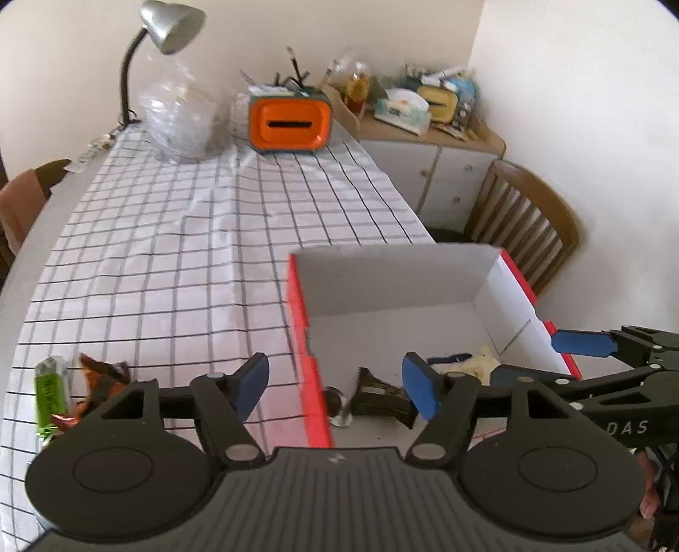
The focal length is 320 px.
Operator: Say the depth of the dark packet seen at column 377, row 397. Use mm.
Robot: 305 millimetres.
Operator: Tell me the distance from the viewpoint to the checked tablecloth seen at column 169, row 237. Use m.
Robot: 0.451 metres.
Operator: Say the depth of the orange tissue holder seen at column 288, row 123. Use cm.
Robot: 64.0 centimetres.
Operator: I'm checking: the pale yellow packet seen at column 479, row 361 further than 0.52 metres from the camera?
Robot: No.
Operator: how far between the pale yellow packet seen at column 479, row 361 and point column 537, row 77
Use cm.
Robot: 103.2 centimetres.
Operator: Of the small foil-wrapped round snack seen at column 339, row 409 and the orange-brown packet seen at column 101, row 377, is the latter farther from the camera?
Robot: No.
